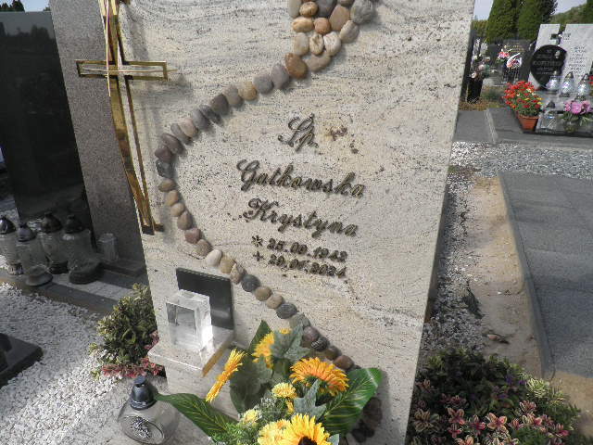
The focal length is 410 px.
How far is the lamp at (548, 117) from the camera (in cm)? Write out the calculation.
Endpoints: (550, 100), (548, 130)
Real size ≈ 31.1 cm
Apparent size = √((550 - 548)² + (130 - 100)²) = 30 px
Depth = focal length × real size / apparent size = 410 × 31.1 / 30 = 425.0 cm
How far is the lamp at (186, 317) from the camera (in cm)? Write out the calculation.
Endpoints: (190, 291), (190, 352)
Real size ≈ 14.5 cm
Apparent size = 352 - 291 = 61 px
Depth = focal length × real size / apparent size = 410 × 14.5 / 61 = 97.5 cm
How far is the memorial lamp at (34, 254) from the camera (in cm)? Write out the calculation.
Endpoints: (21, 222), (41, 286)
Real size ≈ 29.6 cm
Apparent size = √((41 - 21)² + (286 - 222)²) = 67 px
Depth = focal length × real size / apparent size = 410 × 29.6 / 67 = 181.1 cm
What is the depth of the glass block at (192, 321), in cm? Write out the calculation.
Endpoints: (190, 291), (190, 352)
Real size ≈ 14.5 cm
Apparent size = 352 - 291 = 61 px
Depth = focal length × real size / apparent size = 410 × 14.5 / 61 = 97.5 cm
